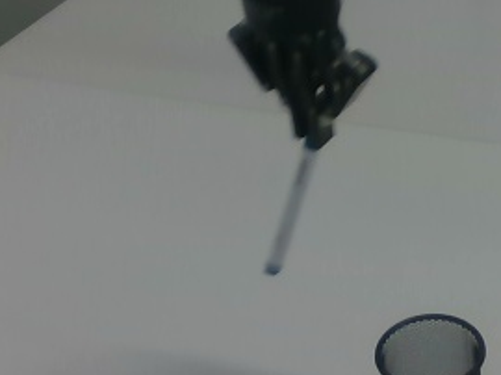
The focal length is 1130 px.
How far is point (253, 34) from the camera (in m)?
0.897
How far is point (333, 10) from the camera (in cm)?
83.0
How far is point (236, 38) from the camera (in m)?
0.901
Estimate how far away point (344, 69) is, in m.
0.851
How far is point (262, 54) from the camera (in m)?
0.909
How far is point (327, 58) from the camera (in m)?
0.846
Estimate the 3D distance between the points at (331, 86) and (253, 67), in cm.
6.7
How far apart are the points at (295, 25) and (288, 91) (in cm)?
9.4
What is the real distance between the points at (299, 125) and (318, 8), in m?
0.140
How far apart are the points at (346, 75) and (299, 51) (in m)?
0.041
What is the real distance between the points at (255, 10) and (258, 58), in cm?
9.1
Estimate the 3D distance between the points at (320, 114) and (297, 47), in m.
0.071
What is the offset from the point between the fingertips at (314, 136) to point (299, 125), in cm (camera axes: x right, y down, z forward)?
-1.2, -0.9, -1.0
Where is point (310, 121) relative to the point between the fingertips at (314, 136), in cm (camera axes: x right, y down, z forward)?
-0.3, -1.1, -3.0
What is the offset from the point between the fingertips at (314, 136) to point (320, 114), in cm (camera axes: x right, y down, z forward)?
0.5, -1.6, -3.7
